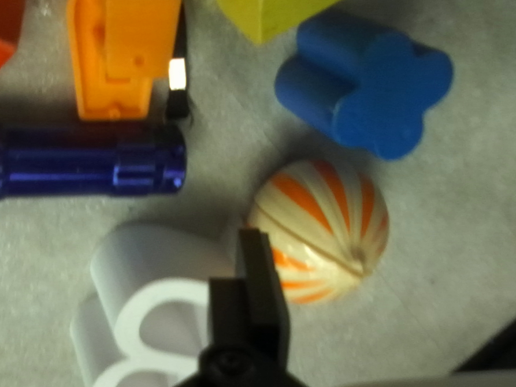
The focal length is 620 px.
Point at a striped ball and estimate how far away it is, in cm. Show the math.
Position in the image: (319, 212)
Edge pixels: (291, 164), (355, 286)
Size in the image = √((355 - 291)² + (286 - 164)²) = 138 px
Actual size ≈ 4.8 cm
Distance from the camera = focal length · actual size / size in the image = 620 · 4.8 / 138 = 21.6 cm
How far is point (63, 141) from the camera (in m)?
0.188
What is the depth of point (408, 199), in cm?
27.1
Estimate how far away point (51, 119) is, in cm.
20.2
